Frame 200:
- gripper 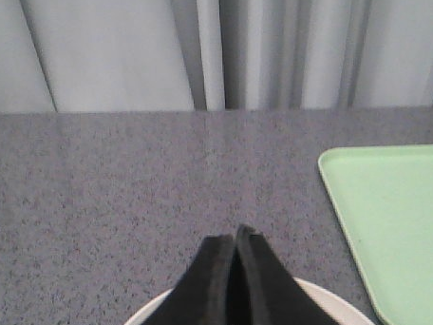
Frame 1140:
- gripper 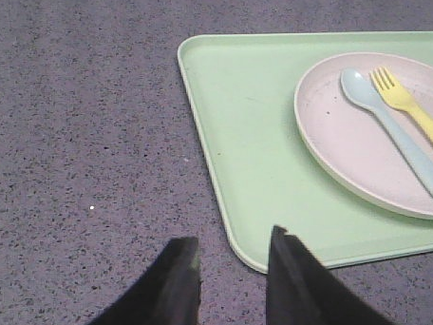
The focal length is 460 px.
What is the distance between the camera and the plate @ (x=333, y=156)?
Depth: 39.3 cm.
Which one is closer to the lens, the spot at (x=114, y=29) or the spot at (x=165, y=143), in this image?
The spot at (x=165, y=143) is closer.
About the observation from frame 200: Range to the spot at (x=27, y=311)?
About 37.5 cm.
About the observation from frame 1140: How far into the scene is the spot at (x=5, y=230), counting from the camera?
I'd say 31.5 cm.
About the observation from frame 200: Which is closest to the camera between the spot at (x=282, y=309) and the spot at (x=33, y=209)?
The spot at (x=282, y=309) is closer to the camera.
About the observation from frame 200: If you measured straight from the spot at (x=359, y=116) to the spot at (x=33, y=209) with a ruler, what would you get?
About 43.4 cm, straight-line.
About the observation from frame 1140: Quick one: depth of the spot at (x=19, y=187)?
About 33.9 cm.
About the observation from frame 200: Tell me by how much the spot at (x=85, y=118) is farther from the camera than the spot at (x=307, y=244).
Roughly 22.5 cm.
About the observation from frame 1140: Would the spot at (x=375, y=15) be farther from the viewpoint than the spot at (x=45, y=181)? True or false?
true
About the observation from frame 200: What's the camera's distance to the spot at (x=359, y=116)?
I'd estimate 64.7 cm.
